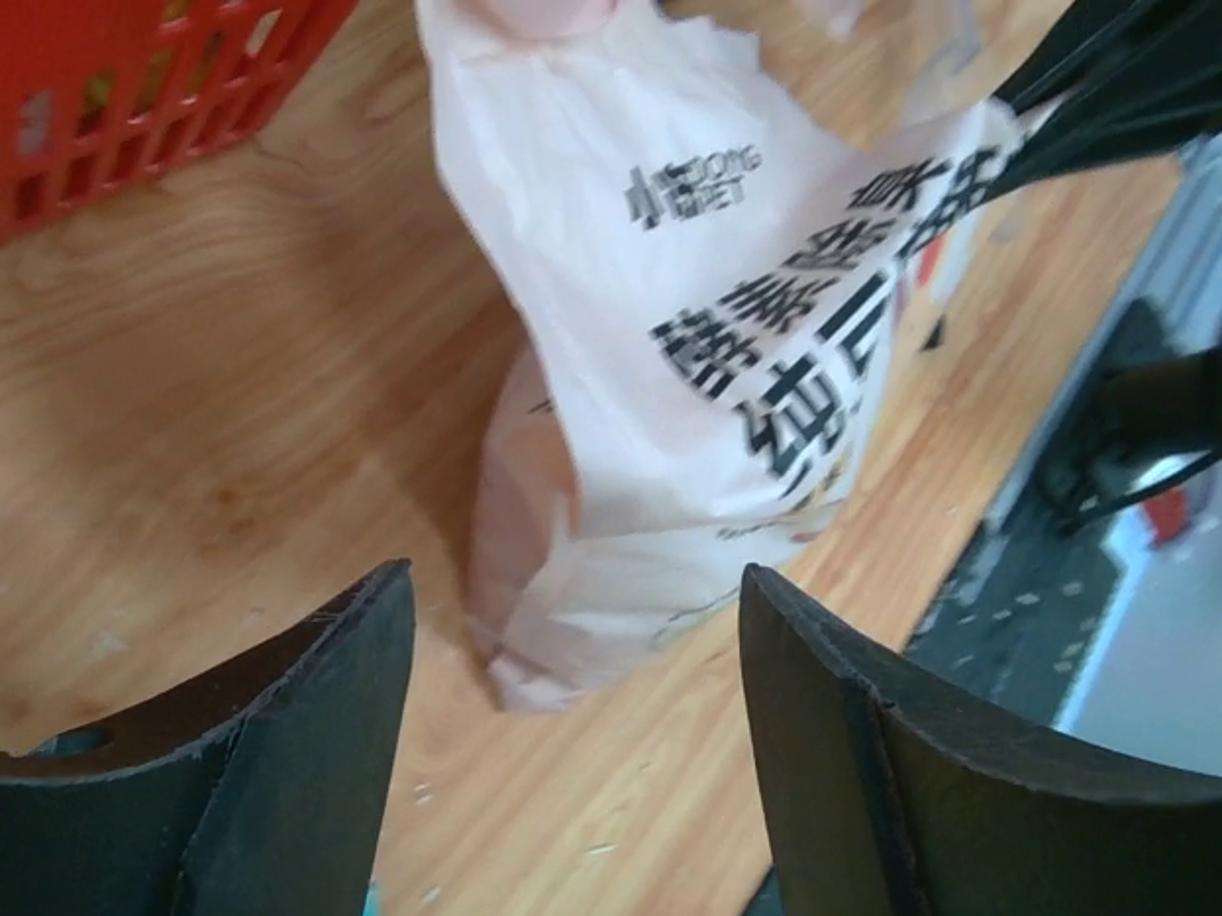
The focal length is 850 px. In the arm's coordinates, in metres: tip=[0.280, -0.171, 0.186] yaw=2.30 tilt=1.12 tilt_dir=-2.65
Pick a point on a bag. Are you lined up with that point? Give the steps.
Bag: pixel (703, 240)
Spot straight below the gripper: (351, 602)
Offset right in the picture: about 0.046 m
Offset up in the picture: about 0.084 m
Picture right, in the arm's axes = (cos(yaw), sin(yaw)) = (cos(2.30), sin(2.30)) = (-0.666, 0.746)
Picture up, in the arm's axes = (-sin(yaw), cos(yaw)) = (-0.746, -0.666)
Move = offset right * picture right + offset up * picture up = 0.046 * (-0.666, 0.746) + 0.084 * (-0.746, -0.666) = (-0.093, -0.022) m
Goal = tip + move = (0.280, -0.171) + (-0.093, -0.022) = (0.187, -0.193) m
Length of the move = sqrt((-0.093)^2 + (-0.022)^2) = 0.096 m
Lined up (within 0.02 m)? 0.096 >= 0.02, so no
